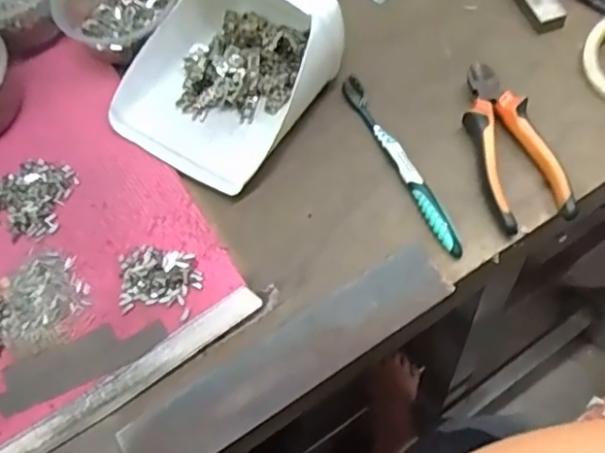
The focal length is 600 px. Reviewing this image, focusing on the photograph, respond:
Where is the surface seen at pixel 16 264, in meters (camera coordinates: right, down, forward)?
(-0.219, 0.028, 0.476)

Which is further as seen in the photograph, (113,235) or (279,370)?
(113,235)

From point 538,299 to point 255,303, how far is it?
696 mm

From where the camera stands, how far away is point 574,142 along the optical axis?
0.467 meters

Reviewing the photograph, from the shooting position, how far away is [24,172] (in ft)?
1.618

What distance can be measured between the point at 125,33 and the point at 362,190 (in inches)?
10.36

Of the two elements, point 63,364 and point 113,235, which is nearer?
point 63,364

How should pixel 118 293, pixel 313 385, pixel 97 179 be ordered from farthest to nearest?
pixel 97 179 → pixel 118 293 → pixel 313 385

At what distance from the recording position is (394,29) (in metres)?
0.545

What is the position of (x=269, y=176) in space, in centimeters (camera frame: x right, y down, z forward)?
(-2.6, -4.1, 48.3)

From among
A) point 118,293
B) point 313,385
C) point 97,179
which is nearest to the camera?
point 313,385

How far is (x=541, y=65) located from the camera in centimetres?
50.8

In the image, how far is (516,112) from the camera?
0.461m

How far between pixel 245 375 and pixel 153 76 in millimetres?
271

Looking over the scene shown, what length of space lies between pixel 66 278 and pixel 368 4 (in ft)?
1.196

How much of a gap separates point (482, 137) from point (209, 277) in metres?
0.237

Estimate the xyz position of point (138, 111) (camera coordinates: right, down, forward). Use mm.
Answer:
(-139, -99, 515)

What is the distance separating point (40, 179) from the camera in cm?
49.2

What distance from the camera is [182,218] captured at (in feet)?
1.566

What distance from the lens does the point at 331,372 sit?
1.356 ft

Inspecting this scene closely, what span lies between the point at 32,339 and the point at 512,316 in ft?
2.354

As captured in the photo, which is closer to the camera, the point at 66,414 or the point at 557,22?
the point at 66,414

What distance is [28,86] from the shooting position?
0.541 metres
